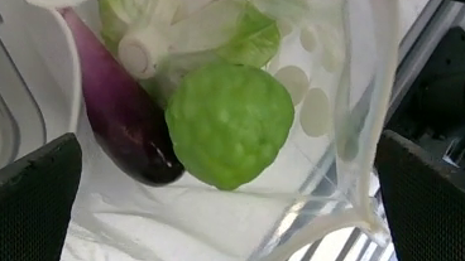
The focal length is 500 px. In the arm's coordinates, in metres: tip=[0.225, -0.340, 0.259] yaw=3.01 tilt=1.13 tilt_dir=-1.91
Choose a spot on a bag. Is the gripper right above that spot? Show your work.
Bag: at (154, 255)
Where the gripper would land: (114, 158)
Gap right in the picture ≈ 0.049 m
Gap up in the picture ≈ -0.071 m
Picture right, in the arm's axes = (cos(yaw), sin(yaw)) = (cos(3.01), sin(3.01)) = (-0.991, 0.131)
Picture up, in the arm's axes = (-sin(yaw), cos(yaw)) = (-0.131, -0.991)
Move = gap right · picture right + gap up · picture up = 0.049 · (-0.991, 0.131) + (-0.071) · (-0.131, -0.991) = (-0.039, 0.077) m
New position = tip + move = (0.225, -0.340) + (-0.039, 0.077) = (0.186, -0.263) m
Distance to move = √((-0.039)² + 0.077²) = 0.086 m
Lined up (within 0.02 m)? 0.086 ≥ 0.02, so no
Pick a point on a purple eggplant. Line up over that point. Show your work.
Purple eggplant: at (125, 119)
Where the gripper would land: (114, 158)
Gap right in the picture ≈ 0.004 m
Gap up in the picture ≈ 0.025 m
Picture right, in the arm's axes = (cos(yaw), sin(yaw)) = (cos(3.01), sin(3.01)) = (-0.991, 0.131)
Picture up, in the arm's axes = (-sin(yaw), cos(yaw)) = (-0.131, -0.991)
Move = gap right · picture right + gap up · picture up = 0.004 · (-0.991, 0.131) + 0.025 · (-0.131, -0.991) = (-0.007, -0.024) m
New position = tip + move = (0.225, -0.340) + (-0.007, -0.024) = (0.218, -0.364) m
Distance to move = √((-0.007)² + (-0.024)²) = 0.025 m
Lined up already (within 0.02 m)? 0.025 ≥ 0.02, so no
